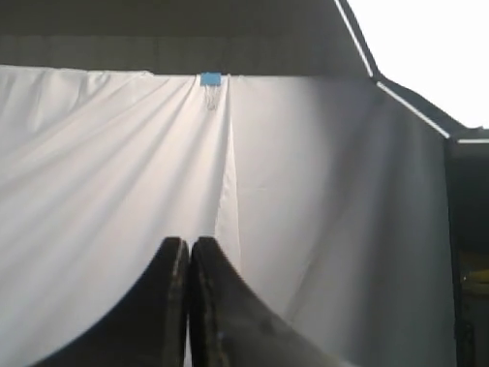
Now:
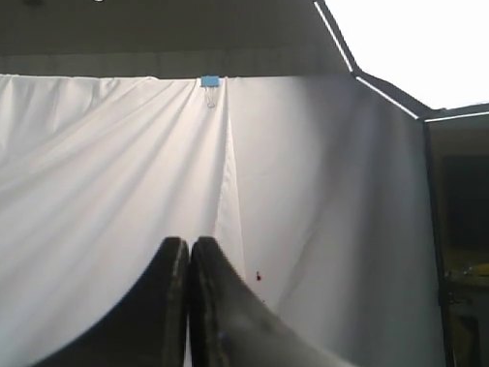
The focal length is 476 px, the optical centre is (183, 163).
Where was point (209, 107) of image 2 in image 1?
[209, 108]
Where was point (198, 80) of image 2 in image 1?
[198, 78]
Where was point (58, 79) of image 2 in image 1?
[42, 72]
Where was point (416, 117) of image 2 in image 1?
[447, 135]
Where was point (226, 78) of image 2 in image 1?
[228, 77]
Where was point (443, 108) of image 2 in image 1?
[480, 127]
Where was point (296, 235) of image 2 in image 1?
[300, 253]
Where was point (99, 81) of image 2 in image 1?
[87, 75]
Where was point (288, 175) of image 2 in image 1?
[293, 187]
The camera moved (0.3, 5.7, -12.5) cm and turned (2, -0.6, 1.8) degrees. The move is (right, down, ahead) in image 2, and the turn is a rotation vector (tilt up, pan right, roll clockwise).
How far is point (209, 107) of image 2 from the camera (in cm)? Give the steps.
In image 1: (209, 108)
Lens distortion: small
With the camera's turn undone = (209, 108) rotated by (-2, 0.6, -1.8) degrees = (212, 124)
Shift in y = 124 - 107 = 17 px
Pixels from centre = 124 - 163 = -39 px
Depth = (focal length × move down - pixels from centre × move ahead) / shift = (476 × 5.7 - (-39) × (-12.5)) / 17 = (2713.2 - 487.5) / 17 = 2225.7 / 17 = 130.9 cm
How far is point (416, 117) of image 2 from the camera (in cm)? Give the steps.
In image 1: (447, 135)
Lens distortion: small
With the camera's turn undone = (447, 135) rotated by (-2, 0.6, -1.8) degrees = (452, 143)
Shift in x = 452 - 416 = 36 px
Pixels from centre = 452 - 183 = 269 px
Depth = (focal length × move right - pixels from centre × move ahead) / shift = (476 × 0.3 - 269 × (-12.5)) / 36 = (142.8 - (-3362.5)) / 36 = 3505.3 / 36 = 97.4 cm
